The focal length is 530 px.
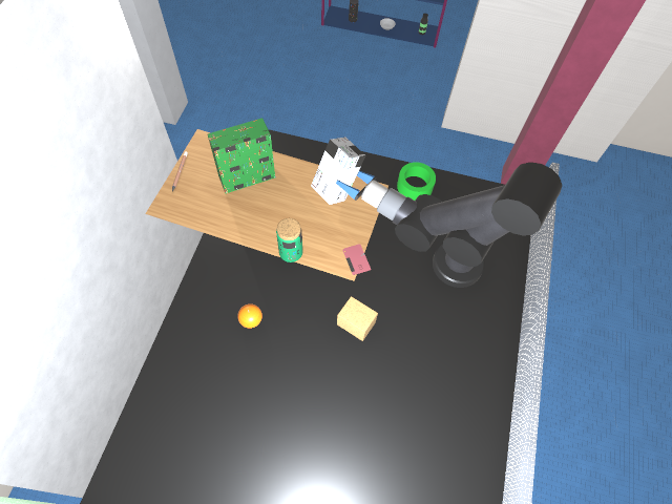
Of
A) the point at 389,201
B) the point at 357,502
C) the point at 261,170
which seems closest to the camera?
the point at 357,502

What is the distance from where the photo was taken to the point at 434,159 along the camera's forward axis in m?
2.726

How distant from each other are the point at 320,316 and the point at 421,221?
0.359 m

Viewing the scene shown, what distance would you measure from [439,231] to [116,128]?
0.973 m

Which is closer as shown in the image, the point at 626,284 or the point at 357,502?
the point at 357,502

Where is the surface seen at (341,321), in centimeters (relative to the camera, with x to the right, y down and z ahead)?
(1.5, 17.6, 132.6)

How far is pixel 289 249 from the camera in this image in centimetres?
137.4

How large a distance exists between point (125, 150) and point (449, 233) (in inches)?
39.90

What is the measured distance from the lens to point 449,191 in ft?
5.173

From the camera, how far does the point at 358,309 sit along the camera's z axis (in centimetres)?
131.4

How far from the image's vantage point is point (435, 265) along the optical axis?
1.425m

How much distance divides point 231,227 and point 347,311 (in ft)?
1.410

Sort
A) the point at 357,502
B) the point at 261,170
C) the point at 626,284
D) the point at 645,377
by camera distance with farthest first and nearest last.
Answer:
1. the point at 626,284
2. the point at 645,377
3. the point at 261,170
4. the point at 357,502

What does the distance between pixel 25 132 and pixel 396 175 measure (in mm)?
973

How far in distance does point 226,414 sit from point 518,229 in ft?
2.580

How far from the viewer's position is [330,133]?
2785mm

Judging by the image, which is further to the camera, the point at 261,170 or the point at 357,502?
the point at 261,170

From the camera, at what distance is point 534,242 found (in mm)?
1452

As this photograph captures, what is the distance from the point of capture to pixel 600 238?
99.49 inches

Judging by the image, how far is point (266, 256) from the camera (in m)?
1.453

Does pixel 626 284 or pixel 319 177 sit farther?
pixel 626 284

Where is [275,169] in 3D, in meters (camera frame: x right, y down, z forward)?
(-0.182, -0.249, 1.594)

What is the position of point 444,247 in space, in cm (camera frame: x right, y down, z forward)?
(27.1, -1.2, 131.8)
